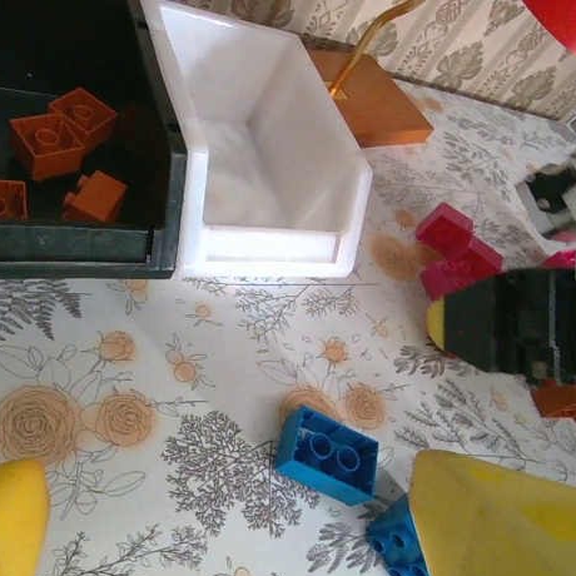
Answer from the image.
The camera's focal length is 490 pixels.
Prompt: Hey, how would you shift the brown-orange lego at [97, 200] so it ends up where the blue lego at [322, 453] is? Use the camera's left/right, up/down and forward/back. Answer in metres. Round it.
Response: Right by 0.12m, down by 0.13m, back by 0.01m

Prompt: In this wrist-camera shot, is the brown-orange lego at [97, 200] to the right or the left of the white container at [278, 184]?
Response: Left

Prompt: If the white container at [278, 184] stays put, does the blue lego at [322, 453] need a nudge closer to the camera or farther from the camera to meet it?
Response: Farther

